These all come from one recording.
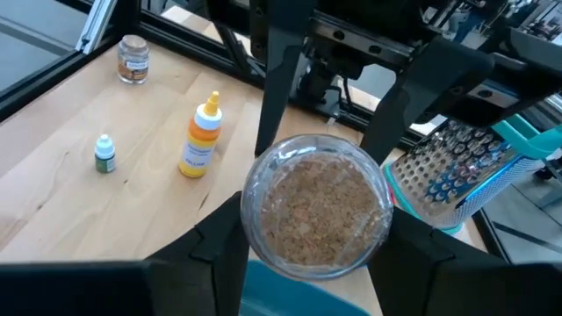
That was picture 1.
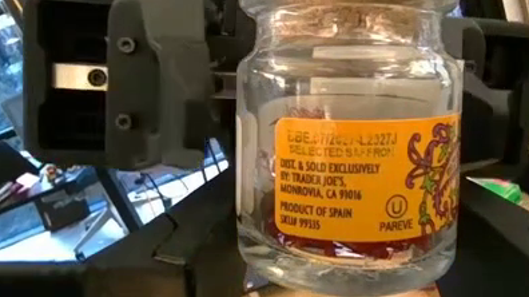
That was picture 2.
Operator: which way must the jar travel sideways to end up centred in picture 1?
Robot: right
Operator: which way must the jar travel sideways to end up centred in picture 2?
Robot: left
